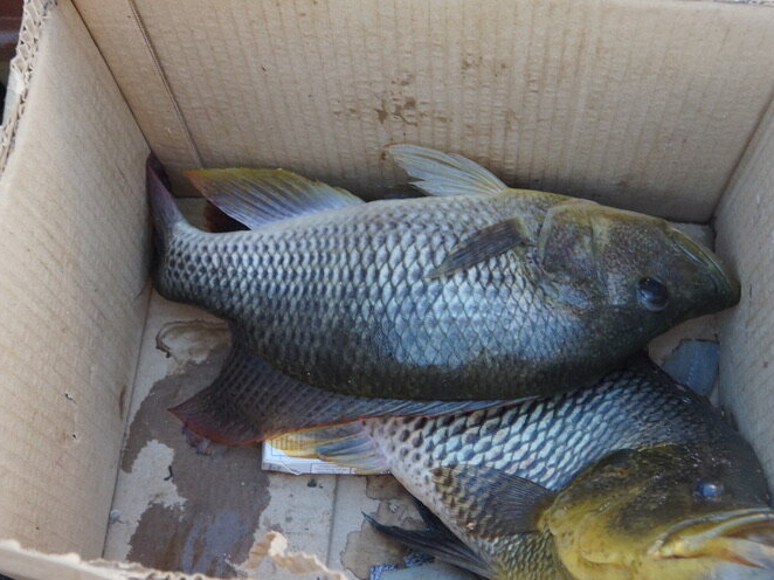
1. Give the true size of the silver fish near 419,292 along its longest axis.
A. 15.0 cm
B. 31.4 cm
B
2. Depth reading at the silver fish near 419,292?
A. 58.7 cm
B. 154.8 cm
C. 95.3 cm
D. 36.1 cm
A
